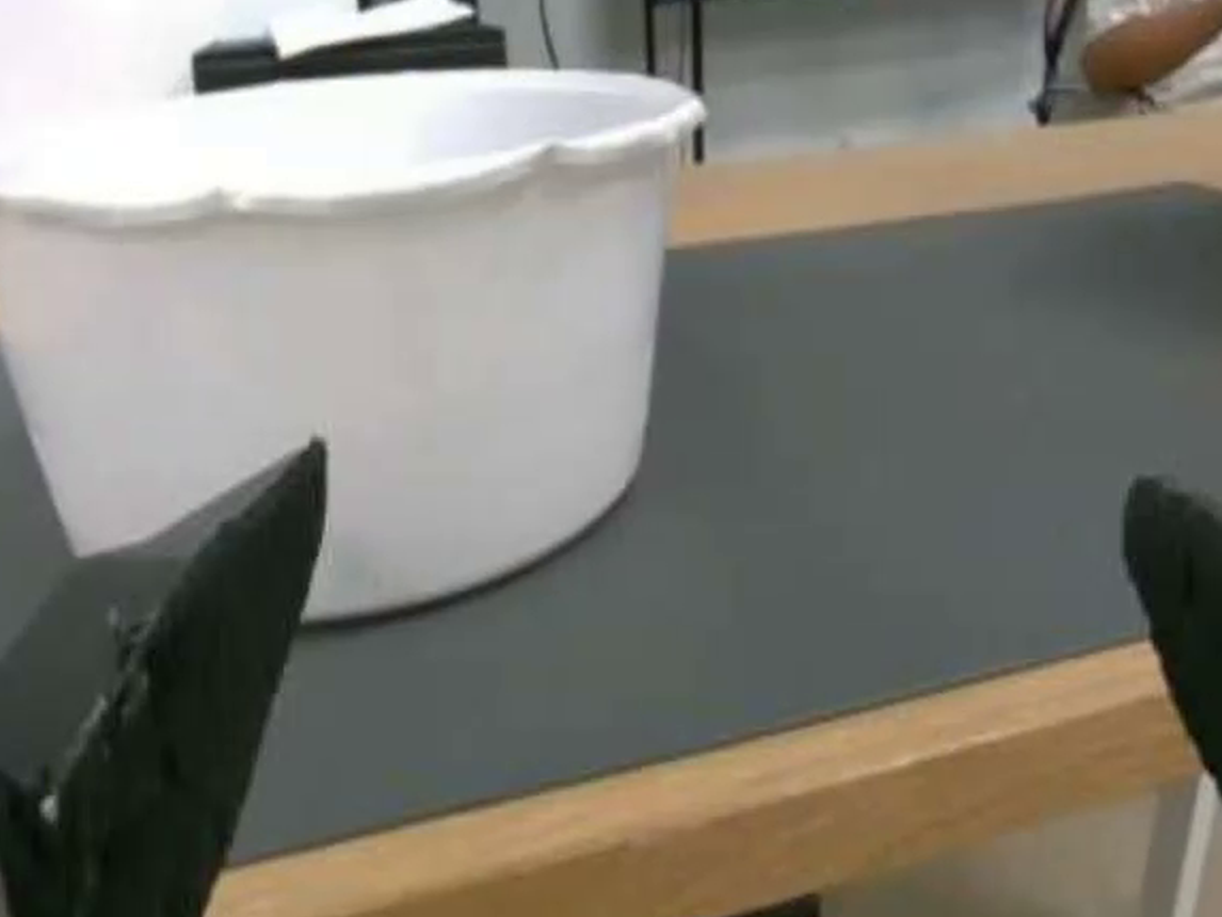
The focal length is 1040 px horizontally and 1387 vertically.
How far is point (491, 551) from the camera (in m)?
0.314
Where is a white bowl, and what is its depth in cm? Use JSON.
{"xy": [404, 267], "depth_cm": 26.2}
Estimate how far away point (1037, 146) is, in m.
0.880
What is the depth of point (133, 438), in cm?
27.5
